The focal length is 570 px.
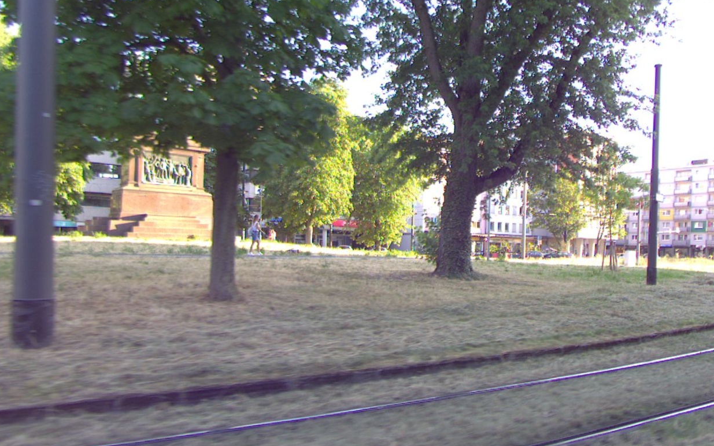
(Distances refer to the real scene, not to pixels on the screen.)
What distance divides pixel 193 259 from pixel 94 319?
9684 mm

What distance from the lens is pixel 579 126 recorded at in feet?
50.1

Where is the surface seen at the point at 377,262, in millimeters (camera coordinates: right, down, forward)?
(742, 1312, 19469)

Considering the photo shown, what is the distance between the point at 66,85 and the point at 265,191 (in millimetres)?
45567

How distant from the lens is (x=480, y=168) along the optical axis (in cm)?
1588

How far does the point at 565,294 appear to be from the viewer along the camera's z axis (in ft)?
38.7

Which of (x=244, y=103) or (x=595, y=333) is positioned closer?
(x=244, y=103)

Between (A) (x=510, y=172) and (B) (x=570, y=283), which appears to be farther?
(A) (x=510, y=172)

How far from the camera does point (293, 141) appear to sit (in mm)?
9193

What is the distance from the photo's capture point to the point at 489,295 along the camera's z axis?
440 inches

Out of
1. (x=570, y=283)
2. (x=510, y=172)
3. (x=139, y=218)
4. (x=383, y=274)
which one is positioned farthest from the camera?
(x=139, y=218)

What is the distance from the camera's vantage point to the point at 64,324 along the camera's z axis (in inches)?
285

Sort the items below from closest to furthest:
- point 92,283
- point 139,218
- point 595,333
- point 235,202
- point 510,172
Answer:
point 595,333 < point 235,202 < point 92,283 < point 510,172 < point 139,218

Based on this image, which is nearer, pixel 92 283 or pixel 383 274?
pixel 92 283

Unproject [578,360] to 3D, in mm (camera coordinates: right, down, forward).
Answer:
(2819, 1677, 6977)

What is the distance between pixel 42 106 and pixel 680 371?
7.73 m

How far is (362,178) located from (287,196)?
10769 mm

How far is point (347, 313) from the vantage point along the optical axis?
28.1 ft

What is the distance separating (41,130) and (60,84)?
200 cm

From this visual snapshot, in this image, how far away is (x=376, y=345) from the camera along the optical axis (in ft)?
22.7

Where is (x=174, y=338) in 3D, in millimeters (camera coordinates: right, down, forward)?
(-2094, 1281, 6694)

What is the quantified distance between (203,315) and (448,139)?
8.58 m

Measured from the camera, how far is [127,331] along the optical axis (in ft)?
22.3
